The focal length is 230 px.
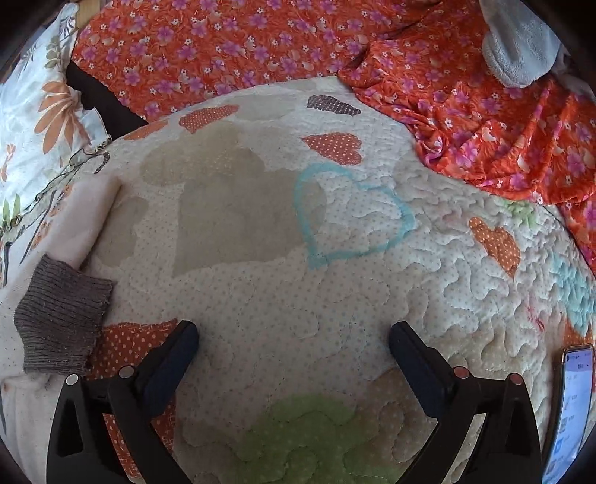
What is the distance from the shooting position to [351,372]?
9.3 cm

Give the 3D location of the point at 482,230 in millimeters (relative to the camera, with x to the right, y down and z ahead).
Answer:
(152, -21, 138)

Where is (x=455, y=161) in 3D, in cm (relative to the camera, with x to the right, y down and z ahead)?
(16.1, -9.6, 17.4)

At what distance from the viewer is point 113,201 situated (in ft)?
0.54

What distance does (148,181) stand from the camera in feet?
0.58

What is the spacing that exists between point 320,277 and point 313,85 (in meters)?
0.38

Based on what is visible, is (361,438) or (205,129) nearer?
(361,438)

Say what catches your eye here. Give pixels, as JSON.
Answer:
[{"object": "phone", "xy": [570, 413]}, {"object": "garment", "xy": [75, 223]}]

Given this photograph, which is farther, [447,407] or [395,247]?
[395,247]

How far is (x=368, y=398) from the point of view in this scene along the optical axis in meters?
0.09

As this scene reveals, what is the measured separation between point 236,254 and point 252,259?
11 millimetres

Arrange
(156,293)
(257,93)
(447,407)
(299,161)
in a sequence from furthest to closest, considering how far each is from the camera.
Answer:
(257,93)
(299,161)
(156,293)
(447,407)

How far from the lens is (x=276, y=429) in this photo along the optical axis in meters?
0.08

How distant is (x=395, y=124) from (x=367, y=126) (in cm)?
4.8

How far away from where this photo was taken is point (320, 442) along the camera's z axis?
0.242 feet

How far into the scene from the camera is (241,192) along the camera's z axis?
0.534 feet

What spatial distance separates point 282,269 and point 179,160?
16.1cm

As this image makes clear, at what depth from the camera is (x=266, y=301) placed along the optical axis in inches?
4.57
